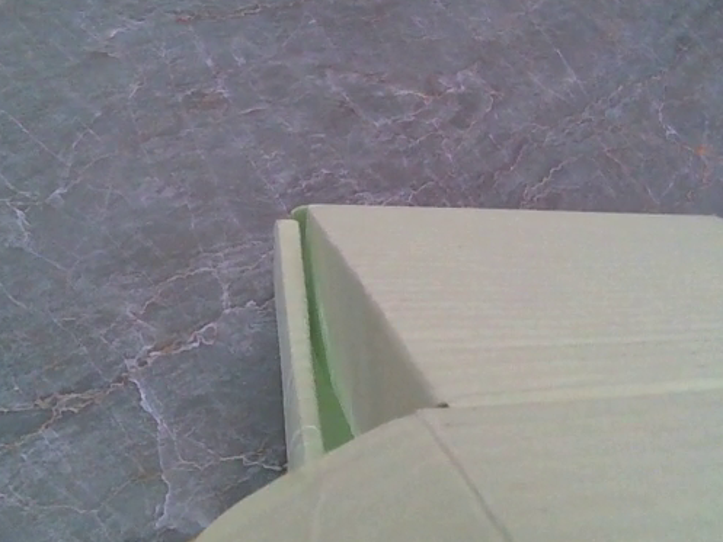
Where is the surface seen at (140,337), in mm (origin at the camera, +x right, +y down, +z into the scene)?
(-63, 19, 164)

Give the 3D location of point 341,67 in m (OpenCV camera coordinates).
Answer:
(-0.008, -0.086, 0.242)

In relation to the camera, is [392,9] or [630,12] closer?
[392,9]

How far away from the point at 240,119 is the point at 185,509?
13.4cm

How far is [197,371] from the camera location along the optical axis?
0.165 m

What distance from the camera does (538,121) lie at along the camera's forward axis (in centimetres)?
26.8

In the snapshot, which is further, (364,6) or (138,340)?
(364,6)

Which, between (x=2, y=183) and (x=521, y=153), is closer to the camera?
(x=2, y=183)

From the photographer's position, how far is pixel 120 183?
0.605ft

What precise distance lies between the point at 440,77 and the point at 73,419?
0.201 meters

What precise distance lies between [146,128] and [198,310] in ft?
0.228

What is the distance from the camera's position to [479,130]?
9.92 inches

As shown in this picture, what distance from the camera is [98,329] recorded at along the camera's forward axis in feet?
0.531

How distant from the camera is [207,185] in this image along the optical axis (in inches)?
7.66

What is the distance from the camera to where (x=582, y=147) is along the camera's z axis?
270 mm

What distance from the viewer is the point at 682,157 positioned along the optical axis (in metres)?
0.295

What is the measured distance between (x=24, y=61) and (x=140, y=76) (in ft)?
0.119

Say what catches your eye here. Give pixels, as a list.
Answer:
- paper box (575, 345)
